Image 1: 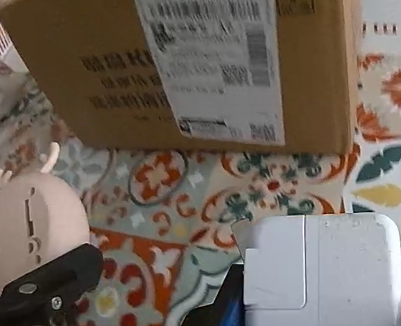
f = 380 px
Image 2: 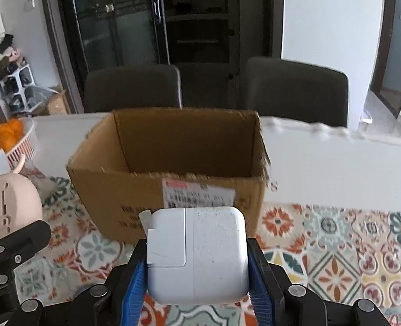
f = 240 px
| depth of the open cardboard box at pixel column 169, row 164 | 0.424 m |
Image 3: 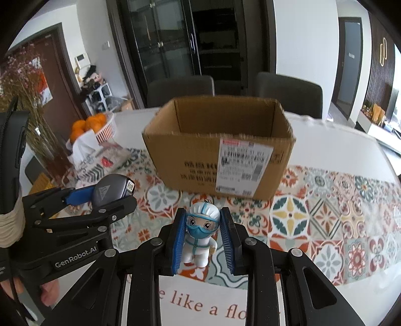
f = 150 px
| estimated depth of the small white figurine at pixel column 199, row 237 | 0.100 m |
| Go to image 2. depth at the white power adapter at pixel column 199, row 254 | 0.096 m |
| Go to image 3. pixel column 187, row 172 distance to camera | 0.282 m |
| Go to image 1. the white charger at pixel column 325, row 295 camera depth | 0.091 m |
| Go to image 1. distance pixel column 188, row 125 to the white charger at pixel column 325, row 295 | 0.189 m |
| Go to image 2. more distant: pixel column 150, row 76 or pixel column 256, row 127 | pixel column 150, row 76 |
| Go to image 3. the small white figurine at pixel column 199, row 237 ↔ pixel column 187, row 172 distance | 0.189 m |
